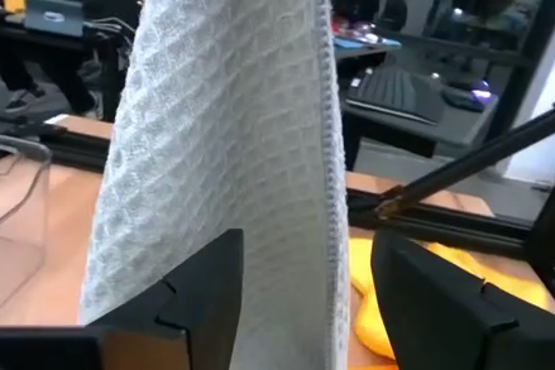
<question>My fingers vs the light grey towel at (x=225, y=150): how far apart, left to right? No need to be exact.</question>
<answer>left 23 millimetres</answer>
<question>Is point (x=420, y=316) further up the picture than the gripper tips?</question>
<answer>no</answer>
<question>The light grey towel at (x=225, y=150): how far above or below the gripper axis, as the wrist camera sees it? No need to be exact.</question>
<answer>up 24 millimetres</answer>
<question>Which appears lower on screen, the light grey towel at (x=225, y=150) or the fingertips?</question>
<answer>the fingertips</answer>
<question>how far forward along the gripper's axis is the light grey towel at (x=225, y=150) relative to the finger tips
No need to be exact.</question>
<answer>roughly 14 millimetres</answer>
